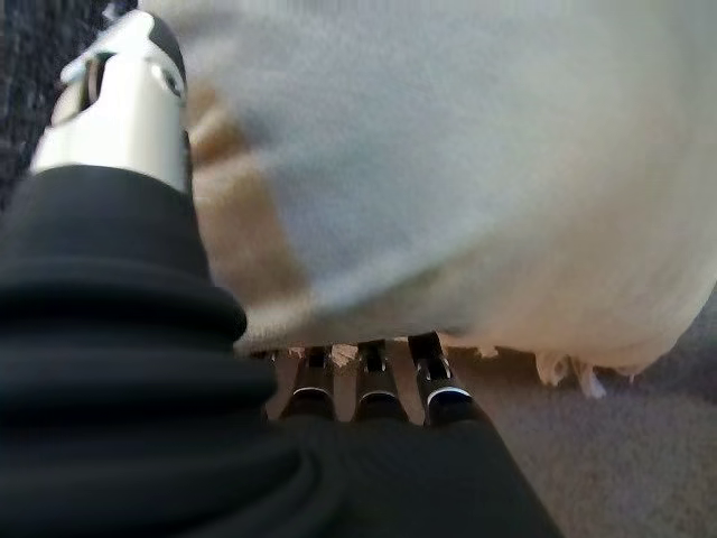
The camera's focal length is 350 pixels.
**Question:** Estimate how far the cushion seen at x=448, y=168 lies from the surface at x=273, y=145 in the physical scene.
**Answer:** Looks like 0.051 m.

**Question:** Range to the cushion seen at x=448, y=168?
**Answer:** About 0.101 m.

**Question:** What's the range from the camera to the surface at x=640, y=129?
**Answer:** 0.109 m, roughly.

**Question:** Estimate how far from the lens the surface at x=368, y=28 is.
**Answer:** 0.094 m from the camera.

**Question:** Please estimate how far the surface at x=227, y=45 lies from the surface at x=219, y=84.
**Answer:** They're about 0.010 m apart.

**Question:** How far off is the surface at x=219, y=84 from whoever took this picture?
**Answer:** I'd estimate 0.101 m.

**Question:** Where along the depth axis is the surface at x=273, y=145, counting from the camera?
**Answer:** 0.100 m.

